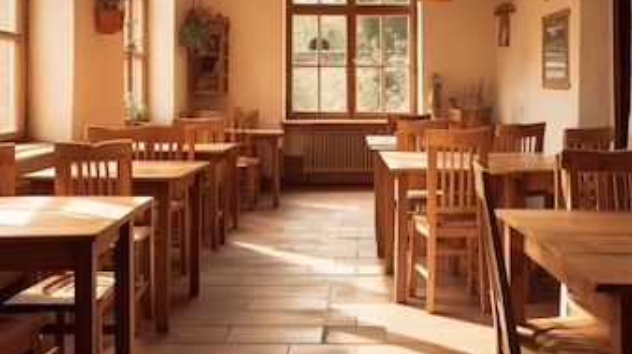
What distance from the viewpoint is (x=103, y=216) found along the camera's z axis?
110 inches

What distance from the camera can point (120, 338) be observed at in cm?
297

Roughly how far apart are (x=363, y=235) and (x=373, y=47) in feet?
13.8

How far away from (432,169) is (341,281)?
116 centimetres

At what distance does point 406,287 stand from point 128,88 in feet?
14.2

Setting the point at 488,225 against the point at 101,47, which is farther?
the point at 101,47

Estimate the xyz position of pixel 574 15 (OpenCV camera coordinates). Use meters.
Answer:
(2.13, -1.32, 7.10)

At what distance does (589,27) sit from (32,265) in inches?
218

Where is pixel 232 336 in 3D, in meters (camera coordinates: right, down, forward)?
(-0.38, 0.73, 4.07)

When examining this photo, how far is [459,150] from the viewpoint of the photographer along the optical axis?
450 cm

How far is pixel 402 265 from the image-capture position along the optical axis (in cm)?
473

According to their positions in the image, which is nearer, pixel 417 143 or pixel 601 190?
pixel 601 190

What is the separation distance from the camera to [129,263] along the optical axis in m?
2.89

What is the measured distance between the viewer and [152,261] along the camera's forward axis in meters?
4.01

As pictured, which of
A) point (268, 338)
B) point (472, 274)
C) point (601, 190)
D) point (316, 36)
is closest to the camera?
point (601, 190)

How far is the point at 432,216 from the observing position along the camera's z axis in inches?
179

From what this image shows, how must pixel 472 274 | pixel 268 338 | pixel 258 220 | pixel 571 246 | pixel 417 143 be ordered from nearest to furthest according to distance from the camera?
1. pixel 571 246
2. pixel 268 338
3. pixel 472 274
4. pixel 417 143
5. pixel 258 220

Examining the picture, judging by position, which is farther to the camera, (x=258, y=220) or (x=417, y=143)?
(x=258, y=220)

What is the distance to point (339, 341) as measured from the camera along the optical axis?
3.98m

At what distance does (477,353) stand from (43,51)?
3.43 m

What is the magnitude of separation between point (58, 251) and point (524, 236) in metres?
1.32

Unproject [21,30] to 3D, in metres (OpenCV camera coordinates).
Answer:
(-1.85, -0.92, 5.56)

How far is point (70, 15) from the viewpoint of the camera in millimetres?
5619
